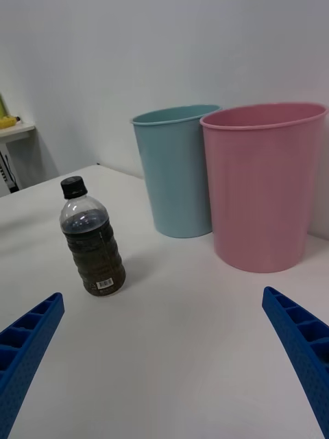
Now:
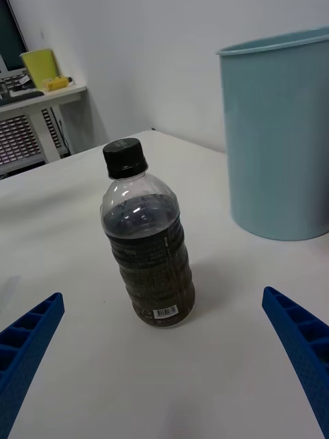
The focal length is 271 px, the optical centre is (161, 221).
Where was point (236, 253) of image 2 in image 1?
[155, 248]
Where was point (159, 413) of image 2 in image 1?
[102, 338]
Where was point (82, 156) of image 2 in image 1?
[36, 189]
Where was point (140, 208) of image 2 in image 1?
[84, 216]
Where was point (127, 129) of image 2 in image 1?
[75, 164]
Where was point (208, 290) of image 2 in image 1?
[135, 272]
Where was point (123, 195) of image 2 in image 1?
[73, 209]
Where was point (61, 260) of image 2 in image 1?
[27, 267]
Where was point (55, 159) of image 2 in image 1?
[7, 192]
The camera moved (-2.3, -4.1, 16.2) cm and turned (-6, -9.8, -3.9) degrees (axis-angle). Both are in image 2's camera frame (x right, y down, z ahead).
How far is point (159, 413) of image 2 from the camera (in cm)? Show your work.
Match in image 1: (102, 338)
Lens distortion: small
Without the rotation = (102, 338) rotated by (6, 9.8, 3.9) degrees = (144, 301)
Parallax in y = 301 - 413 = -112 px
Pixels from centre = 301 - 221 = 80 px
Depth = (focal length * move down - pixels from centre * move ahead) / parallax = (271 * (-4.1) - 80 * 16.2) / (-112) = (-1111.1 - 1296) / (-112) = -2407.1 / (-112) = 21.5 cm
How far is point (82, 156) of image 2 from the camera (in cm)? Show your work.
Match in image 1: (36, 189)
Lens distortion: small
Without the rotation = (36, 189) rotated by (6, 9.8, 3.9) degrees = (90, 156)
Parallax in x = 90 - 82 = 8 px, too small to triangulate
Depth by eye: about 80.1 cm
